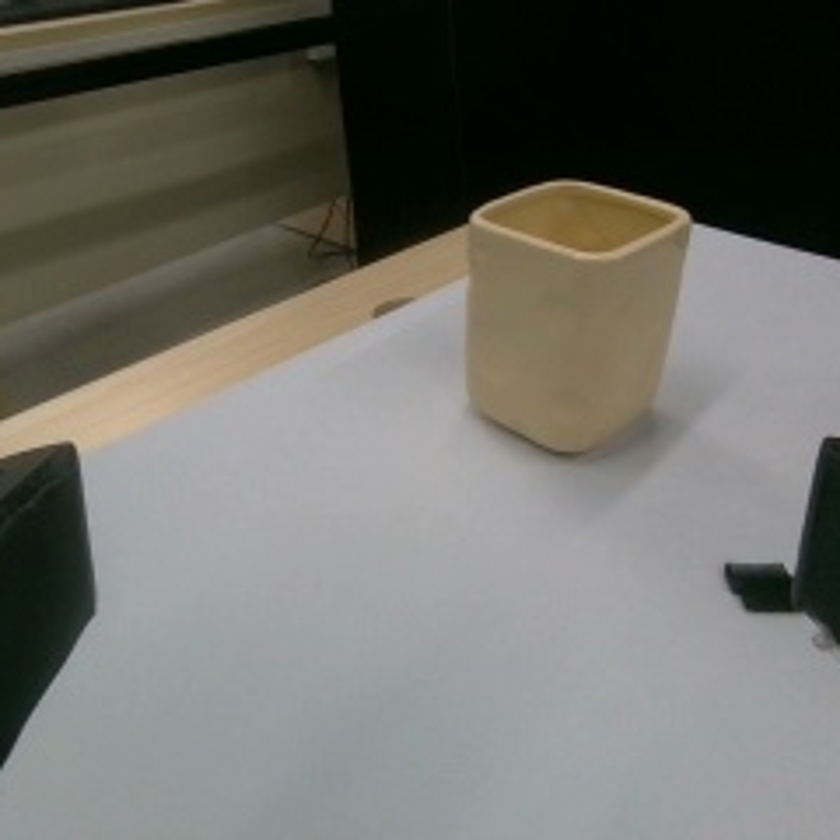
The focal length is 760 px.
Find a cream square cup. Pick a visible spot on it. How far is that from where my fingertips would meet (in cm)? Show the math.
Where the fingertips would meet: pixel (433, 470), depth ≈ 11.4 cm
Cream square cup: pixel (533, 362), depth ≈ 35.6 cm
Ahead = object depth − fingertip depth = 35.6 − 11.4 = 24.2 cm
Right of the fingertips ≈ 6.8 cm
Down from the fingertips ≈ -3.5 cm
Distance = √(ahead² + right² + down²) = √(24.2² + 6.8² + (-3.5)²) = 25.4 cm
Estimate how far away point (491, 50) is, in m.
1.170
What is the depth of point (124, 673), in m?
0.286
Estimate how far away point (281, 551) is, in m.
0.337
